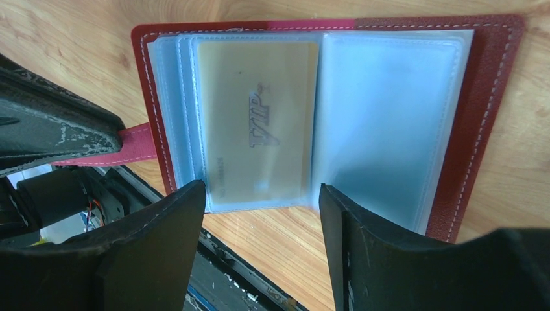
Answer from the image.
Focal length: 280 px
* **the gold card at (257, 74) sideways distance from gripper:** Left 0.1 cm.
* **gripper lateral delta to the red cover at (499, 28):** Right 8.4 cm.
* **tool tip to the red cover at (499, 28) along axis:** 1.3 cm.
* **the gold card at (257, 74) distance from lens:** 12.4 cm.
